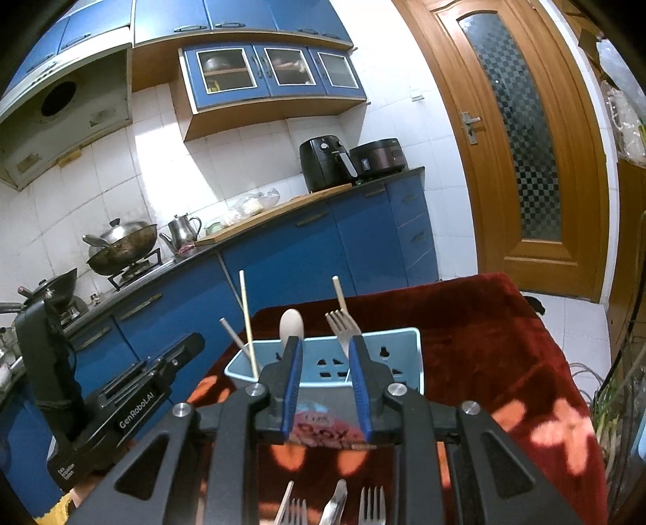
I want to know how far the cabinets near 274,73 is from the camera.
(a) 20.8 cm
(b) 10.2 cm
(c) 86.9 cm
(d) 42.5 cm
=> (c) 86.9 cm
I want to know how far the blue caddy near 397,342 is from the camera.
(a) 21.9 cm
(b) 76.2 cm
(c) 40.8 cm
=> (a) 21.9 cm
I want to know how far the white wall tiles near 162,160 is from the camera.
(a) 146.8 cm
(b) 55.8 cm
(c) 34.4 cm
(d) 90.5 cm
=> (d) 90.5 cm
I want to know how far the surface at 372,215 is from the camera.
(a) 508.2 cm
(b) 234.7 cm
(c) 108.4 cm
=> (c) 108.4 cm
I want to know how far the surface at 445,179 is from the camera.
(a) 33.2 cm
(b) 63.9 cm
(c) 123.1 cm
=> (c) 123.1 cm
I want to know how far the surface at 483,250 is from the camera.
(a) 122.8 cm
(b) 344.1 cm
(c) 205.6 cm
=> (a) 122.8 cm
